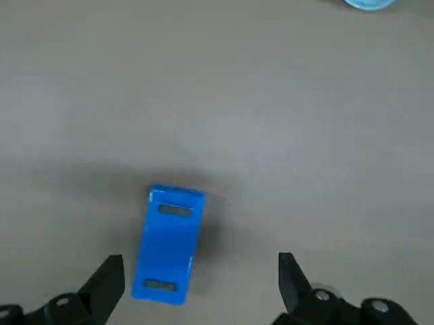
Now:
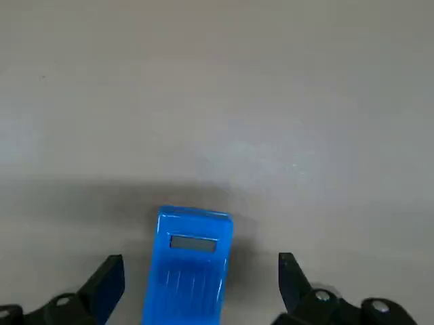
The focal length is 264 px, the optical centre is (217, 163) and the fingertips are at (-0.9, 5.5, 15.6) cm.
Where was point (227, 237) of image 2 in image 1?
[199, 208]
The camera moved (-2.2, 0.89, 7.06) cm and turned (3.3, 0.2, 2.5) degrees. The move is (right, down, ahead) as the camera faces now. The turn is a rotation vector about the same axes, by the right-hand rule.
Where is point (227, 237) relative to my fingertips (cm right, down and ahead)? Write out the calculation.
Same point in image 1: (199, 208)
Lens distortion: small
Without the rotation = (199, 208) rotated by (-3.3, -0.2, -2.5) degrees = (200, 225)
Parallax in x = 200 - 227 = -27 px
Pixels from centre = 200 - 217 = -17 px
Depth = (focal length × move right - pixels from centre × move ahead) / parallax = (264 × (-2.2) - (-17) × 7.06) / (-27) = (-580.8 - (-120.02)) / (-27) = -460.78 / (-27) = 17.1 cm
Right of the camera = (x - centre x) × depth / focal length = (227 - 217) × 17.1 / 264 = 0.6 cm
Down from the camera = (y - centre y) × depth / focal length = (237 - 163) × 17.1 / 264 = 4.8 cm
Offset = (right, down, depth) - fingertips = (0.6, 4.8, 17.1) - (-0.9, 5.5, 15.6) = (1.5, -0.7, 1.5) cm
Is that point where the fingertips would close? no
